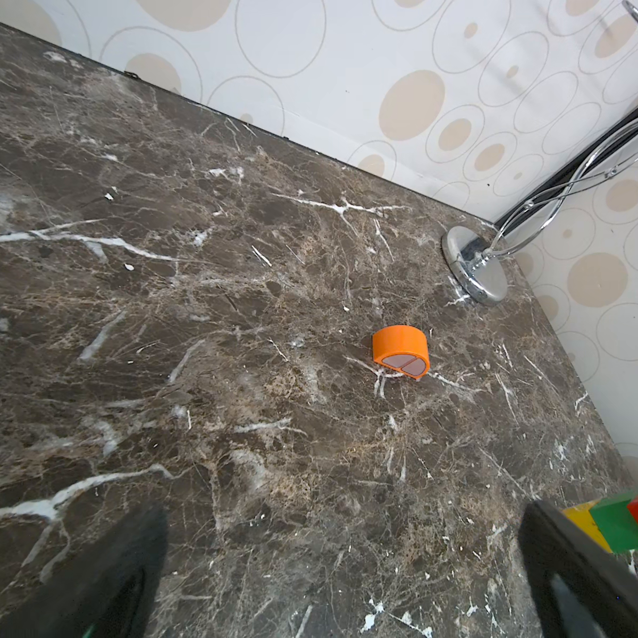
Prompt: Gripper-to-green brick at column 616, row 523 alignment offset, please. Report lengths in inches. Answer in JSON. Use signs: + is right and down.
Response: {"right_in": 8.6, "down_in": 6.8}

Prompt: What's the remaining forward stroke to the green brick at column 616, row 523? Report lengths in inches. Answer in JSON.
Response: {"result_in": 4.7}

